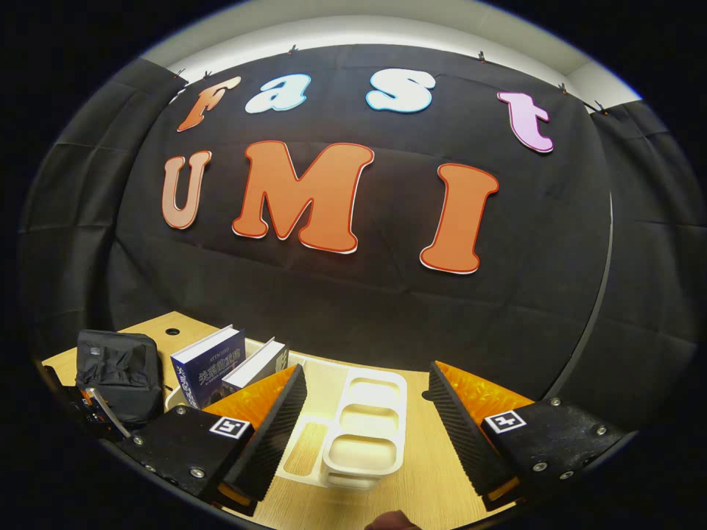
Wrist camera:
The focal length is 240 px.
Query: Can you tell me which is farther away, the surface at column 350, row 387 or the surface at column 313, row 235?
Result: surface at column 313, row 235
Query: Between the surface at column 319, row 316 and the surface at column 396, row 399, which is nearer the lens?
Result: surface at column 396, row 399
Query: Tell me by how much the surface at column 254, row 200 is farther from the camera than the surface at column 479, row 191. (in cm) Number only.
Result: 12.0
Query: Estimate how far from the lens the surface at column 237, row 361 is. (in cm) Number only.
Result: 36.7
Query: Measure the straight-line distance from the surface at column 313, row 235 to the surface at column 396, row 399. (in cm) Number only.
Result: 48.3
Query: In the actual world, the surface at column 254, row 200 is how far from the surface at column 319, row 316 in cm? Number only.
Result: 43.7
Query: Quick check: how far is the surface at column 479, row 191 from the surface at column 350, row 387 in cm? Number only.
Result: 58.2
